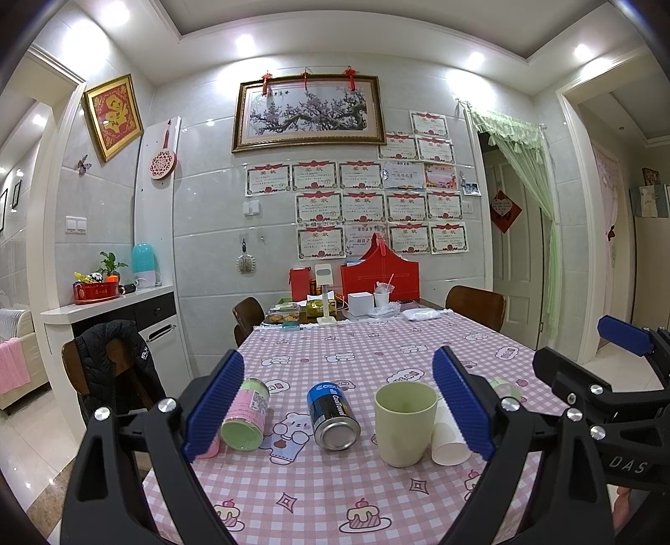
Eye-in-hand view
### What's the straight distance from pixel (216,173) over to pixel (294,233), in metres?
0.7 metres

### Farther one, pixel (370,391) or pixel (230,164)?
pixel (230,164)

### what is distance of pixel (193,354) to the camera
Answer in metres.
1.5 metres

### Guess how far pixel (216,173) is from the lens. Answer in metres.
1.4 metres

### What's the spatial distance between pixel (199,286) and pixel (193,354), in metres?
0.5 metres

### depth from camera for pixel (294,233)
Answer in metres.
1.5 metres

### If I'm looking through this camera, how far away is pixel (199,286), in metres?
1.5 metres

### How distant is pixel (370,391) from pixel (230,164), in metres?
1.5 metres

